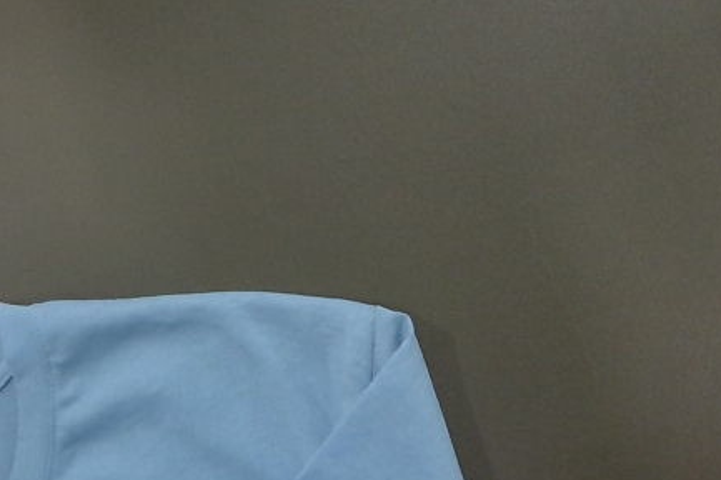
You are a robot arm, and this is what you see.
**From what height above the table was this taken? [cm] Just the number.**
28.2

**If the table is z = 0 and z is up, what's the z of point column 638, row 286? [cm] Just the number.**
0.0

